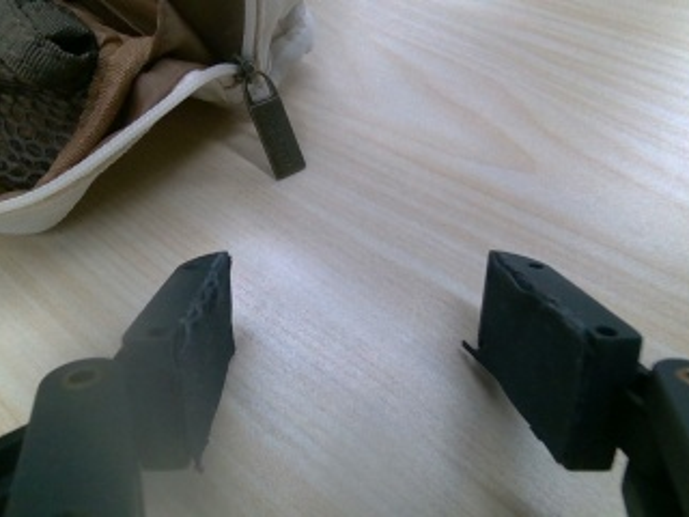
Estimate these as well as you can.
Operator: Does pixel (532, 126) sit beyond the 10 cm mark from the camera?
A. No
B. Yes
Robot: B
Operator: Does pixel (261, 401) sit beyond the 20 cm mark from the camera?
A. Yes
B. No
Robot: B
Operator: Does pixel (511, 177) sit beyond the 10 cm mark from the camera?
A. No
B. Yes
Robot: B
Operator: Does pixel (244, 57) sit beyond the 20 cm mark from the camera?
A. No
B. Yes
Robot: A
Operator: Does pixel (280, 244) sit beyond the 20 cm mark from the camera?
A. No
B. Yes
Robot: A
